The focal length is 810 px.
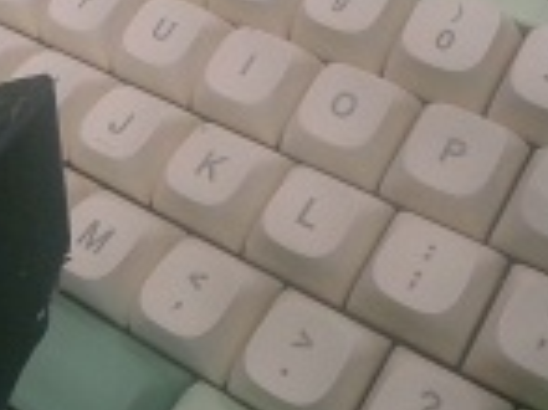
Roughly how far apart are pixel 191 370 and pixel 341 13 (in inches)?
2.48

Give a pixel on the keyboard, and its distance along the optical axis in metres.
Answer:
(322, 1), 0.138 metres

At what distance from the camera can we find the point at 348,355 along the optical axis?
11.3 cm

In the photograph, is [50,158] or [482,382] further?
[482,382]

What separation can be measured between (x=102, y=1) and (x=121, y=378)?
2.80 inches

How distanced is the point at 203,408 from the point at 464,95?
0.204 feet

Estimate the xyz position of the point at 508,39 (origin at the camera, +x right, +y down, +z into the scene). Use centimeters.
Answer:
(3.8, -2.7, 12.8)

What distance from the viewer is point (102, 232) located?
12.9cm

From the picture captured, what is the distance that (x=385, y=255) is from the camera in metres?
0.118

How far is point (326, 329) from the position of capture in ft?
0.380

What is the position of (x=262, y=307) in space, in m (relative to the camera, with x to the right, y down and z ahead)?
(-0.002, 0.015, 0.120)

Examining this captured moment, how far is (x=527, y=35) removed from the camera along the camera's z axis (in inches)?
5.22

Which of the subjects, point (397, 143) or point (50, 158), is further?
point (397, 143)

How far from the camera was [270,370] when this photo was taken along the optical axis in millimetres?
114

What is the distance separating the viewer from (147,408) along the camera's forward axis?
11.7 cm

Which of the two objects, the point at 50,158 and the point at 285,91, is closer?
the point at 50,158

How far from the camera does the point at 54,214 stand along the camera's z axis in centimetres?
9.2

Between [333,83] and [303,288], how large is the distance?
0.034m
